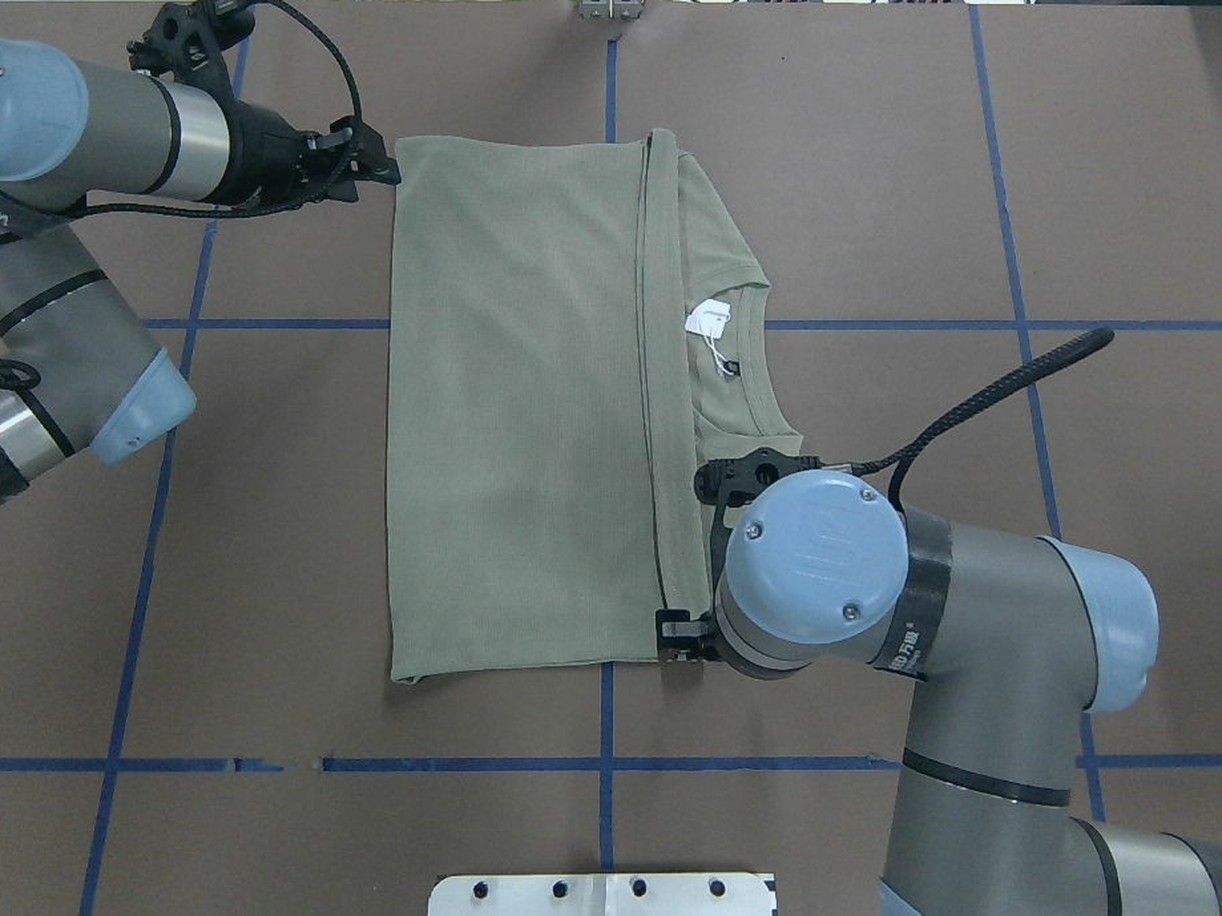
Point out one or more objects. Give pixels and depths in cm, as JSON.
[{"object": "olive green long-sleeve shirt", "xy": [539, 282], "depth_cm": 90.2}, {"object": "white paper price tag", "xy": [709, 319], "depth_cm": 90.0}]
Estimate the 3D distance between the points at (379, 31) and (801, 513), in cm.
85.7
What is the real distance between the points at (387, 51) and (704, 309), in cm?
46.8
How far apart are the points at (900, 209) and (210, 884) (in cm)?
86.3
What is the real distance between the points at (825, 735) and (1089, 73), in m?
0.771
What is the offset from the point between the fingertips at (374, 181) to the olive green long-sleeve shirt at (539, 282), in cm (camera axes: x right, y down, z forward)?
13.2, 7.0, 10.1
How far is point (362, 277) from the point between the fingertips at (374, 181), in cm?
13.9
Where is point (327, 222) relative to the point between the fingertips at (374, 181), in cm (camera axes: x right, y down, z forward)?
-8.4, 0.4, 13.5
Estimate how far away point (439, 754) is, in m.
0.761
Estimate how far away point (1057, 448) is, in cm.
85.7
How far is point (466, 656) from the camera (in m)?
0.772
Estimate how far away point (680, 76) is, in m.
1.009
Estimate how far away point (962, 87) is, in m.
1.005
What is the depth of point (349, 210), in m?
0.941
